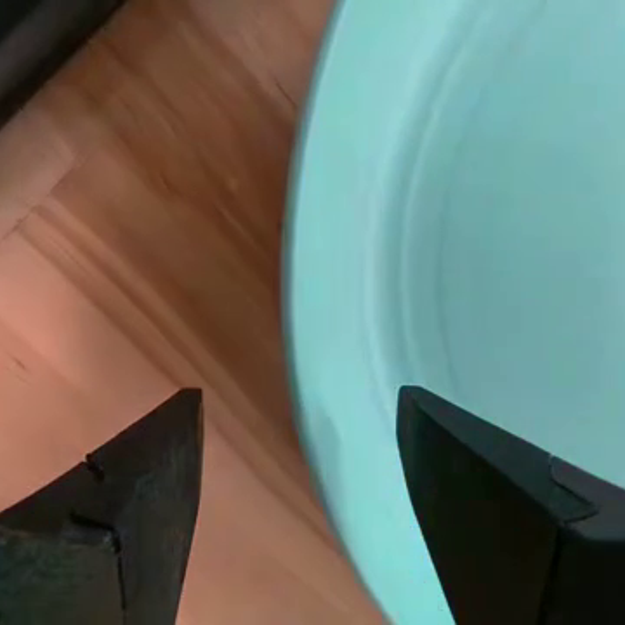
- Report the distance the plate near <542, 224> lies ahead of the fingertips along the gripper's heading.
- 4.1 centimetres from the fingertips.
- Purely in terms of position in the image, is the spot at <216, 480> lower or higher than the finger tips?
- The spot at <216, 480> is lower in the image.
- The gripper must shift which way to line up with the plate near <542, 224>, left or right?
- Right, judging by the image.
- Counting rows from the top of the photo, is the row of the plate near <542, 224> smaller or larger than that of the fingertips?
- The row number is smaller for the plate near <542, 224>.
